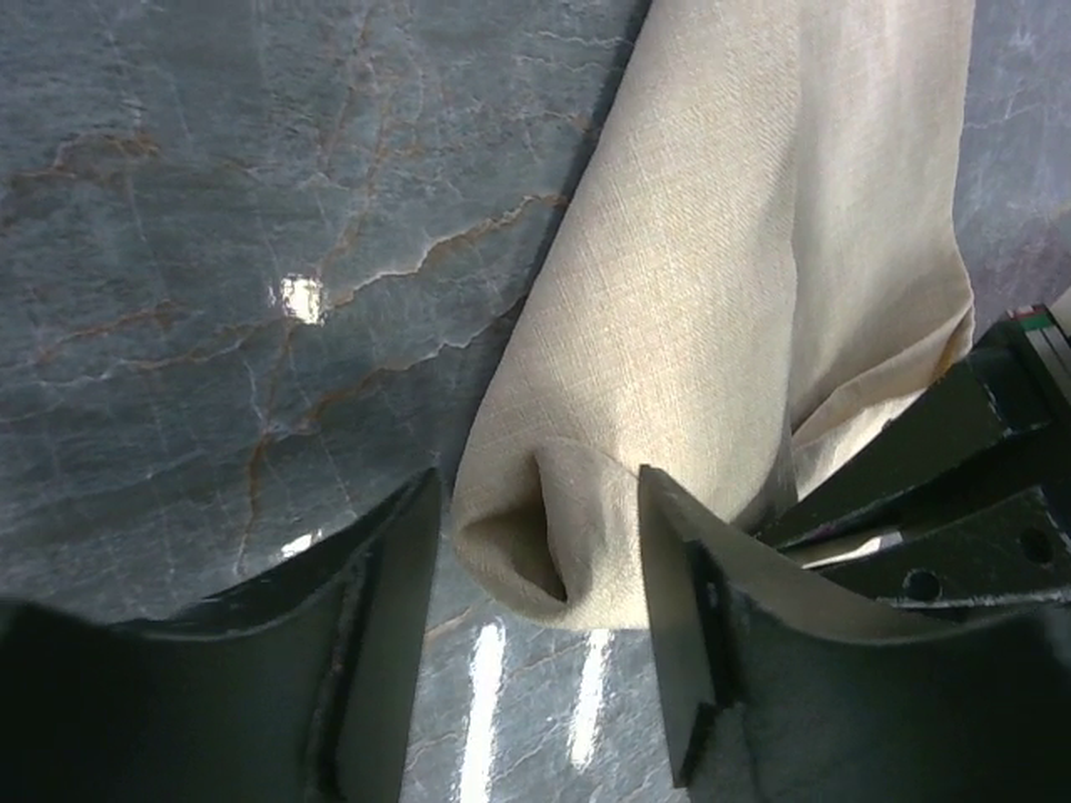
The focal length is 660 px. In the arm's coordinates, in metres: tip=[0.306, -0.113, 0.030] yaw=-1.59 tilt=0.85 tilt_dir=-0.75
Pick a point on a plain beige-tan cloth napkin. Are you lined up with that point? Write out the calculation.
Plain beige-tan cloth napkin: pixel (753, 280)
Spot straight below the gripper: (496, 464)
Error right in the image ~ 0.070 m
Error up in the image ~ 0.042 m
Image right, in the arm's axes = (cos(yaw), sin(yaw)) = (cos(-1.59), sin(-1.59)) = (-0.019, -1.000)
Image up, in the arm's axes = (-sin(yaw), cos(yaw)) = (1.000, -0.019)
Move = error right * image right + error up * image up = 0.070 * (-0.019, -1.000) + 0.042 * (1.000, -0.019) = (0.041, -0.071) m
Goal = tip + move = (0.306, -0.113) + (0.041, -0.071) = (0.347, -0.184) m
Distance to move = sqrt(0.041**2 + (-0.071)**2) = 0.082 m
Lined up (within 0.02 m)? 0.082 >= 0.02, so no
